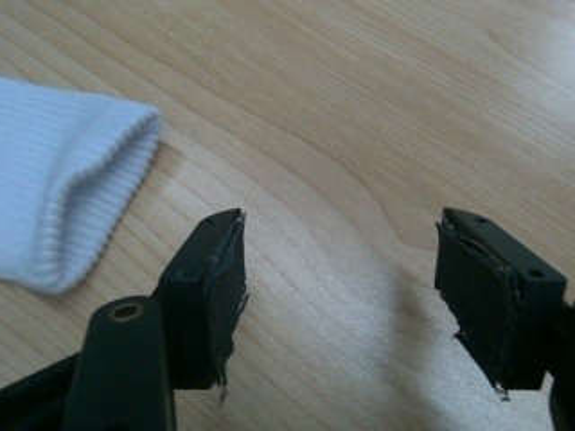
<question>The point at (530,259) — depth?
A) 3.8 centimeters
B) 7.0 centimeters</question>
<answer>B</answer>
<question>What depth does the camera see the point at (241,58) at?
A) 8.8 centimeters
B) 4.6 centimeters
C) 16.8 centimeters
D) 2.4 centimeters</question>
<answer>C</answer>
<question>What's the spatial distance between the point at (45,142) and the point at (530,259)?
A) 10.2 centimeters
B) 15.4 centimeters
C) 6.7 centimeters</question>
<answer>B</answer>
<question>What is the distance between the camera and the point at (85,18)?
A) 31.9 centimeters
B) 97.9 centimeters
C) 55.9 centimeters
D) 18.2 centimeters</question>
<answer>D</answer>
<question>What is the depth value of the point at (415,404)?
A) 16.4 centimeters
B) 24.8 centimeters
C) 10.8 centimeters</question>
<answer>C</answer>
